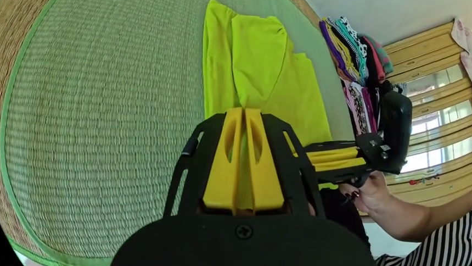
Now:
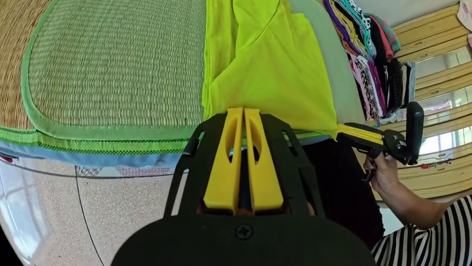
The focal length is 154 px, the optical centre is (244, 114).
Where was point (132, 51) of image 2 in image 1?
[119, 165]
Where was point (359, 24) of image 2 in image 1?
[355, 51]
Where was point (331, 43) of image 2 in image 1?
[328, 75]
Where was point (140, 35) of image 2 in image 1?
[124, 139]
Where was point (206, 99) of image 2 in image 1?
hidden
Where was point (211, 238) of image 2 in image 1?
on the gripper
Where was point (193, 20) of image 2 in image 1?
[186, 98]
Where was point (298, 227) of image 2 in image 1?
on the gripper
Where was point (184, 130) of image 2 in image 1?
hidden
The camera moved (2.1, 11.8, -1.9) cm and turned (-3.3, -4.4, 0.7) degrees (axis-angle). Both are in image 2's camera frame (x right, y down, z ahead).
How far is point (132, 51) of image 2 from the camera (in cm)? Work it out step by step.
Same point in image 1: (119, 165)
Lens distortion: too large to triangulate
Depth by eye ≈ 14.7 cm
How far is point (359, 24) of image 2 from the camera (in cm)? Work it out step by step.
Same point in image 1: (355, 51)
Lens distortion: too large to triangulate
Depth by eye ≈ 68.7 cm
